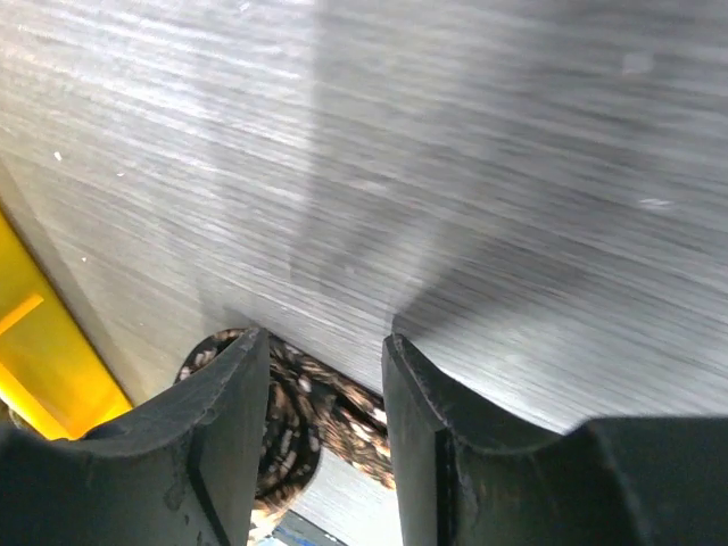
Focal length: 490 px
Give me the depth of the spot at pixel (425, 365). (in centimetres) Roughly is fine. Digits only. 11
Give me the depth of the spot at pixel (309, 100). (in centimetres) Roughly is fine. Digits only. 11
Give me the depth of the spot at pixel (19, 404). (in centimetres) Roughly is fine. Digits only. 28
